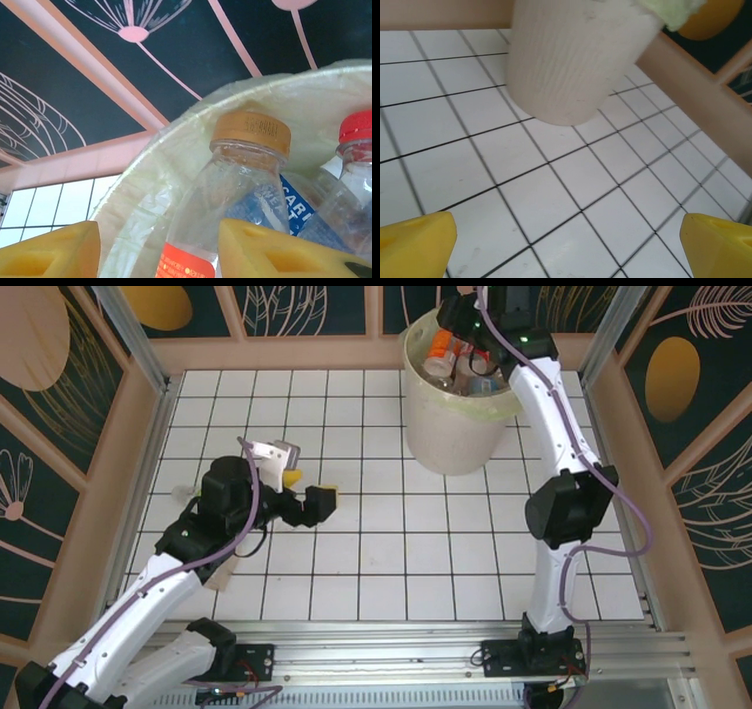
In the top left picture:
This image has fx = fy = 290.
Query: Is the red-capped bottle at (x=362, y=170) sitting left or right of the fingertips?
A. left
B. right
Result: B
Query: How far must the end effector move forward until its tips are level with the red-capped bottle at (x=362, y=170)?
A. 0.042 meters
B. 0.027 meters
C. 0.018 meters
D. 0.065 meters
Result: A
